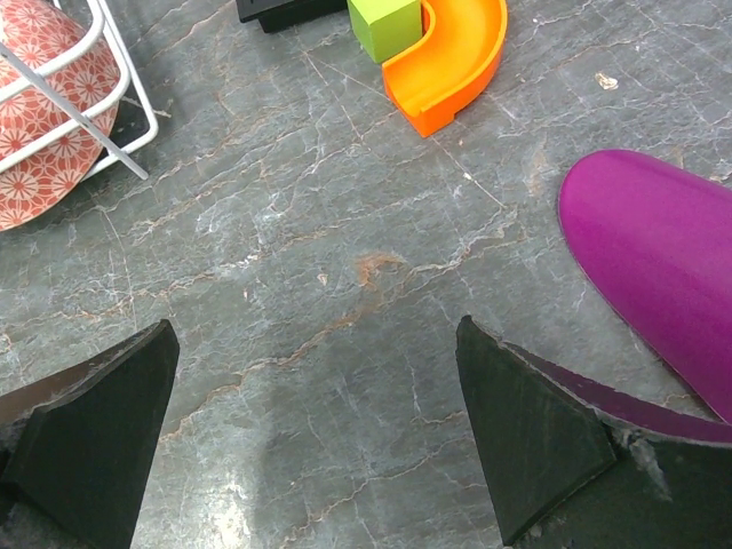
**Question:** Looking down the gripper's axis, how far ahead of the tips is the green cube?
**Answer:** roughly 0.138m

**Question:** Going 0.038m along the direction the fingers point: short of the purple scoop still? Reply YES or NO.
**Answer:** NO

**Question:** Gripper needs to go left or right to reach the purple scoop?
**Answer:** right

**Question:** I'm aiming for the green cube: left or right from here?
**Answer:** right

